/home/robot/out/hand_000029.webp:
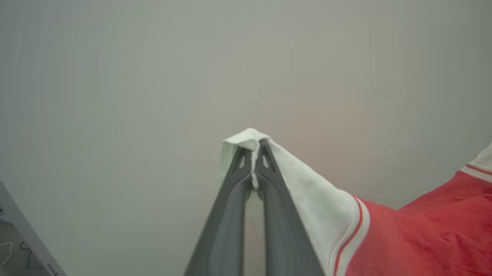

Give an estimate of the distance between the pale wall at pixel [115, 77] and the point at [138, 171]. about 0.160 m
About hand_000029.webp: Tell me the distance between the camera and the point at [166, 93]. about 0.290 m
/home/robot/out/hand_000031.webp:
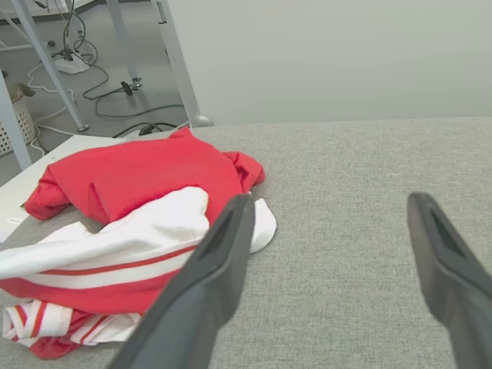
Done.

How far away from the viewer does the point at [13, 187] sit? about 0.842 m
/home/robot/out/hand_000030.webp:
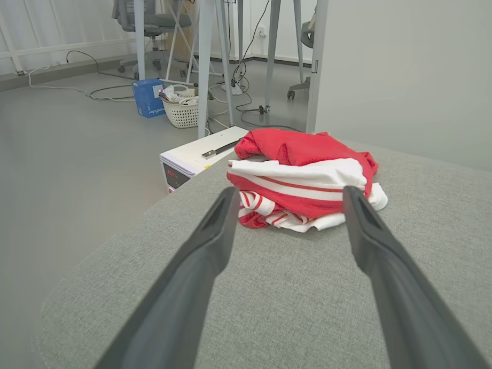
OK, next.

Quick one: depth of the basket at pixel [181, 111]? about 1.408 m
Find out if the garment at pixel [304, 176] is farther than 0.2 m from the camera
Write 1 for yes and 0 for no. 1
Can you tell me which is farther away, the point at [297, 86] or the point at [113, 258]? the point at [297, 86]
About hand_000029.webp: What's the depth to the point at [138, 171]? about 0.325 m
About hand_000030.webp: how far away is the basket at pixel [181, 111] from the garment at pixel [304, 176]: about 1.271 m
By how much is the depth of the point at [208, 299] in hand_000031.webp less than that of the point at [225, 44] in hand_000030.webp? 1.212 m
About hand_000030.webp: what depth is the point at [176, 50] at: about 2.560 m
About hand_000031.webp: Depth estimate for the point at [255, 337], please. about 0.244 m
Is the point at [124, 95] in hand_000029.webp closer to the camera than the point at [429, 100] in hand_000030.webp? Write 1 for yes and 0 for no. 1
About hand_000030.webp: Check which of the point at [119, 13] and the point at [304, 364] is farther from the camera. the point at [119, 13]
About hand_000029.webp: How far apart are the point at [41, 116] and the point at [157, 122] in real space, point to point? about 0.174 m
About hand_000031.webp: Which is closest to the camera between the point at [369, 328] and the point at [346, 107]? the point at [369, 328]
